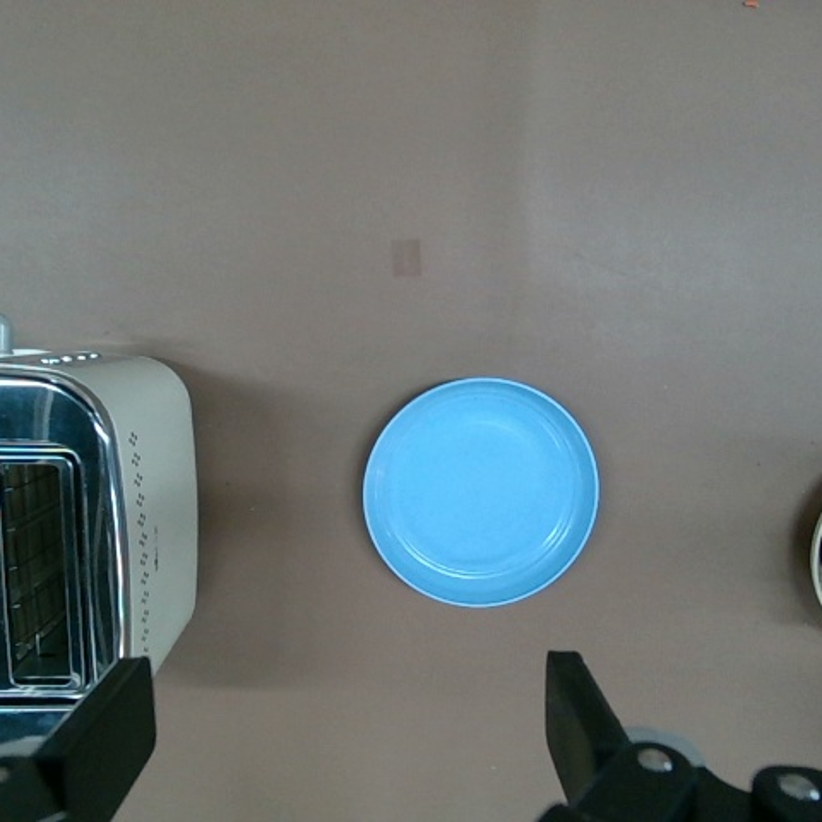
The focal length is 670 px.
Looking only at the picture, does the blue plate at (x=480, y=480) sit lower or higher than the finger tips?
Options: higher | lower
higher
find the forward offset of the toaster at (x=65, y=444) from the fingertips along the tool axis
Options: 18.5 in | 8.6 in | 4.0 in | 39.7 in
8.6 in
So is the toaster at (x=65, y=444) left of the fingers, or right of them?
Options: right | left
left
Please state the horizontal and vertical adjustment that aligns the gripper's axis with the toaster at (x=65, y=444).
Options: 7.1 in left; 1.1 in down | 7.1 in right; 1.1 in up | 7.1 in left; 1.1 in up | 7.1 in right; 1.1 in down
7.1 in left; 1.1 in up
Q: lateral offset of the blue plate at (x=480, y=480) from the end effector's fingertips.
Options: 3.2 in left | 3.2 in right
3.2 in right
